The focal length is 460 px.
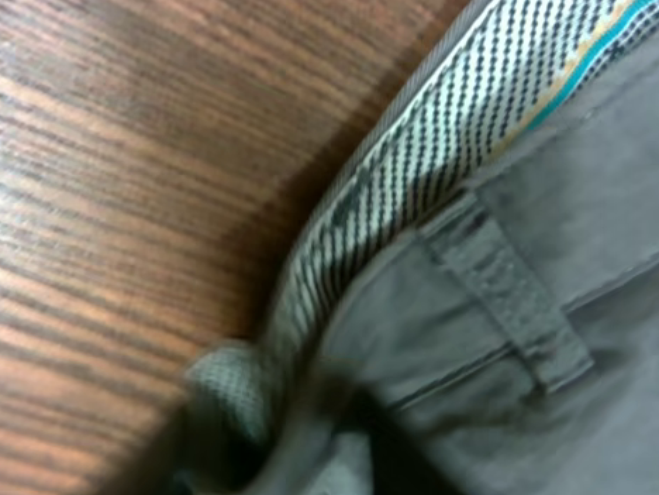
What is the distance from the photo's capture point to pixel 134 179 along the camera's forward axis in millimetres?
72

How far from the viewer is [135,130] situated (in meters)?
0.068

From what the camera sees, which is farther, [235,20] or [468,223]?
[468,223]

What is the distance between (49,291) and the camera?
76mm

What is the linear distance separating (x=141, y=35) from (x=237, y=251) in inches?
1.49

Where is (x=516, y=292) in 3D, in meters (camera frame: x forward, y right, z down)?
(0.105, 0.041, 0.010)

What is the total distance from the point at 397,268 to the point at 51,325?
0.220 feet

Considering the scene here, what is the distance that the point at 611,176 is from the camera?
0.332ft

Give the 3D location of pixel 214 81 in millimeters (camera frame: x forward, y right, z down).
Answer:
(68, -18, -25)

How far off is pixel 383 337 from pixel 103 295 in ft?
0.188

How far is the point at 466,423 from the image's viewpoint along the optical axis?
0.391 ft

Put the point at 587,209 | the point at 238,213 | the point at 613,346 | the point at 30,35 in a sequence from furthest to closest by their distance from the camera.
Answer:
the point at 613,346 → the point at 587,209 → the point at 238,213 → the point at 30,35

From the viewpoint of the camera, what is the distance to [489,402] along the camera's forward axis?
0.118 meters

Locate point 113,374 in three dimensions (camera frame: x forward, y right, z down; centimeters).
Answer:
(8.7, -4.3, 2.5)

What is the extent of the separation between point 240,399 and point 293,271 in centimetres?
3.2

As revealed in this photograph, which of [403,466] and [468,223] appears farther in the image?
[468,223]

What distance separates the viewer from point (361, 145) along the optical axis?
0.080 metres

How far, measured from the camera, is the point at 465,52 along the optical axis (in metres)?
0.081

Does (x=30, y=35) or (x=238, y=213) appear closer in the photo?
(x=30, y=35)

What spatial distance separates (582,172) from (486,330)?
0.128 feet

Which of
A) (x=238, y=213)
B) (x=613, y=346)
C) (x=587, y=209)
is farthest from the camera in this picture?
(x=613, y=346)

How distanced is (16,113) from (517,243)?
0.312 ft

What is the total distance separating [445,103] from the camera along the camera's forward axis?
0.083 metres
